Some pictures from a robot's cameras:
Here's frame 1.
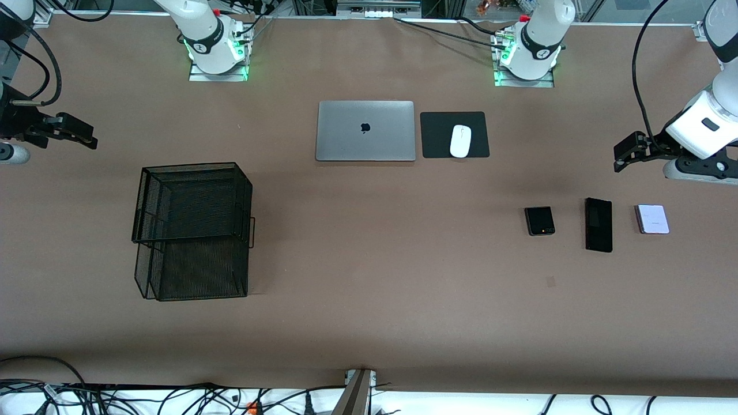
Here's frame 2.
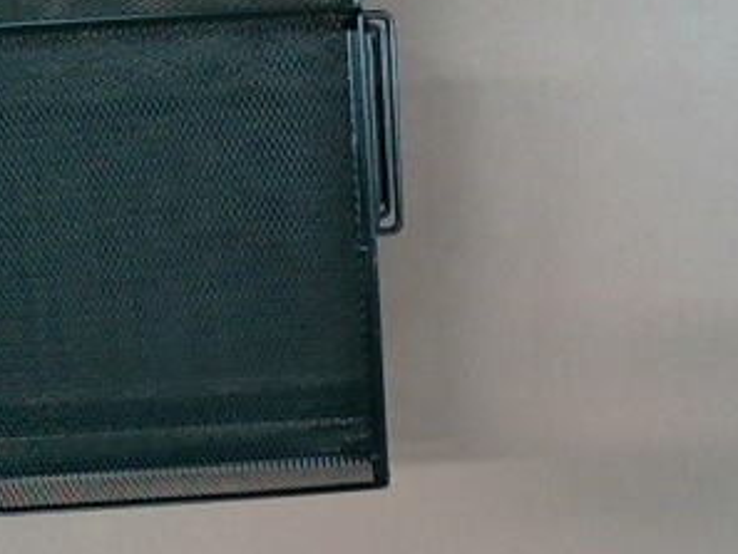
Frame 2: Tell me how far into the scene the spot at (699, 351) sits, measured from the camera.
559 mm.
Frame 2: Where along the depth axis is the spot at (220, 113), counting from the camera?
522 mm.
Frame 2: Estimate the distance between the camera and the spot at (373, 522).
572 mm.
